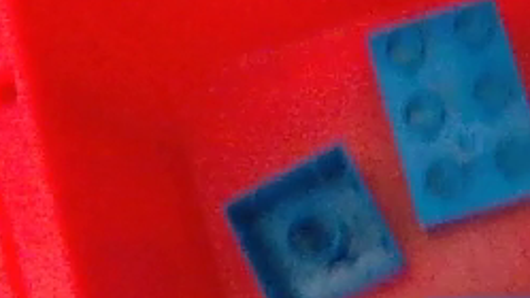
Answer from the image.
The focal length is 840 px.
| the blue lego at (471, 150) real width | 3.0 cm |
| the blue lego at (471, 150) depth | 18.9 cm |
| real length of the blue lego at (471, 150) | 4.7 cm |
